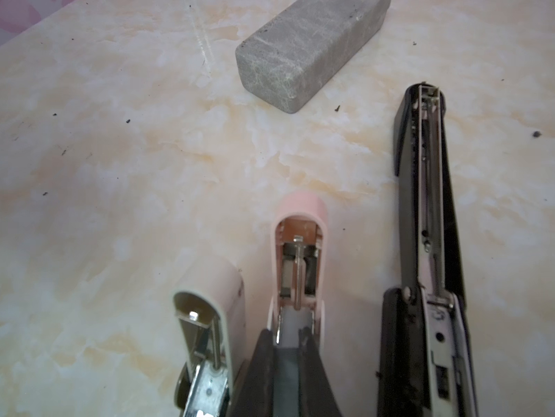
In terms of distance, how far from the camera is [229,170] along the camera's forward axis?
7.24 inches

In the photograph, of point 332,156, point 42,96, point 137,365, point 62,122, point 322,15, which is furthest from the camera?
point 42,96

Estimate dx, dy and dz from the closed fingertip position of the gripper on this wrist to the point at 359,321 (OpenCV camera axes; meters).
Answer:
(0.044, 0.009, 0.035)

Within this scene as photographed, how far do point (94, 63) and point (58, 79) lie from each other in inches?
1.56

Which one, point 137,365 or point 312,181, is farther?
point 312,181

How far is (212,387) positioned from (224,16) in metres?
0.349

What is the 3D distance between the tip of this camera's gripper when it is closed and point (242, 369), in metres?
0.027

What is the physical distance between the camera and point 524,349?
115 millimetres

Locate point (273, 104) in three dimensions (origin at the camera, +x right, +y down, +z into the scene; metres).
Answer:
(-0.004, -0.086, 0.207)

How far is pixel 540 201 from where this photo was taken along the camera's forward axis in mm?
148

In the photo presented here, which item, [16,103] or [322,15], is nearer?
[322,15]

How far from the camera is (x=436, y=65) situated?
214 millimetres

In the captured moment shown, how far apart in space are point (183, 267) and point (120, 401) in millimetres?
69

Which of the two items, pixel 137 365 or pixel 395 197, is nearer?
pixel 137 365

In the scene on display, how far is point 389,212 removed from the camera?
15.5cm

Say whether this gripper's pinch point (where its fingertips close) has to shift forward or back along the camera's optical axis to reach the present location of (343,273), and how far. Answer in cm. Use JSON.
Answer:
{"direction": "forward", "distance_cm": 4.7}

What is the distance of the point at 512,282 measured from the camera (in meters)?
0.129

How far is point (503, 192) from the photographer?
153 mm

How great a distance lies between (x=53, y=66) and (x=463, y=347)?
43.0 centimetres

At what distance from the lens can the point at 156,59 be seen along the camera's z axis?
0.260 metres

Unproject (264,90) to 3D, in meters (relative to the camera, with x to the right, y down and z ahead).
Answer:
(-0.011, -0.095, 0.201)

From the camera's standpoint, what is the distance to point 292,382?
101 millimetres

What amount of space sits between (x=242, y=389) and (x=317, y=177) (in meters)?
0.134

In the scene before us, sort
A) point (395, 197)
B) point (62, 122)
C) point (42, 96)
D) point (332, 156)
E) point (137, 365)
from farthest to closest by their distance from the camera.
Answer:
point (42, 96), point (62, 122), point (332, 156), point (395, 197), point (137, 365)

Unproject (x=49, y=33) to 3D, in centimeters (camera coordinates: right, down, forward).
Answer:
(-29.2, -21.0, 30.7)

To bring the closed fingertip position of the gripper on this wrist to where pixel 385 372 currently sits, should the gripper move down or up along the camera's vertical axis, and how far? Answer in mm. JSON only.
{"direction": "down", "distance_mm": 26}

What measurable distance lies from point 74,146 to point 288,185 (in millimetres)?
197
